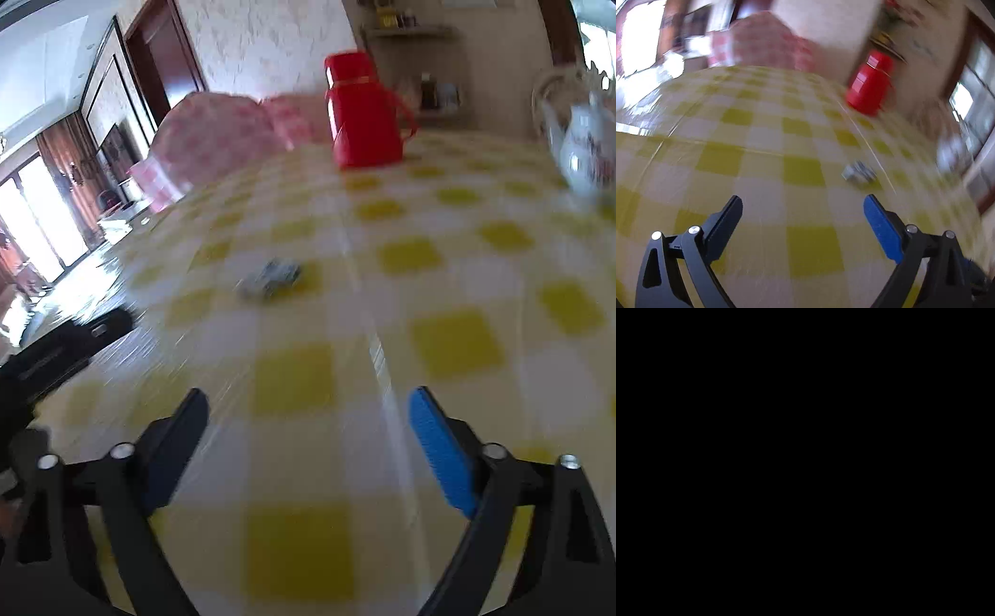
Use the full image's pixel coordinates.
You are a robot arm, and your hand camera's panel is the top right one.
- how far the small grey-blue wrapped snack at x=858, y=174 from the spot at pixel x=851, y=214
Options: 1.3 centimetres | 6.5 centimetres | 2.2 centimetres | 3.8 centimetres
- 6.5 centimetres
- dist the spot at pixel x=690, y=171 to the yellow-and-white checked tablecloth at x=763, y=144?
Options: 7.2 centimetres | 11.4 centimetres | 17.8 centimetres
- 11.4 centimetres
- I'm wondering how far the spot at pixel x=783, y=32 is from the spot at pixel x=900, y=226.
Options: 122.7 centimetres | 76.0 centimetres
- 122.7 centimetres
